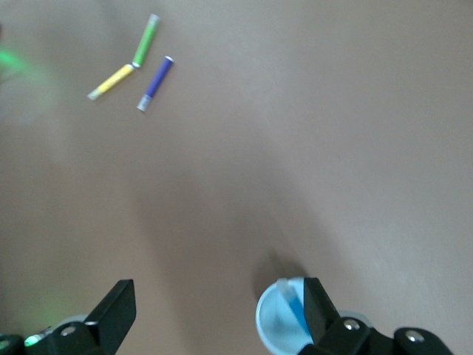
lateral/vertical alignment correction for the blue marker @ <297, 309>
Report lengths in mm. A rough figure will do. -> 90 to the right, 134 down
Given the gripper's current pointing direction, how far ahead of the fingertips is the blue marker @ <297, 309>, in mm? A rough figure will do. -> 191
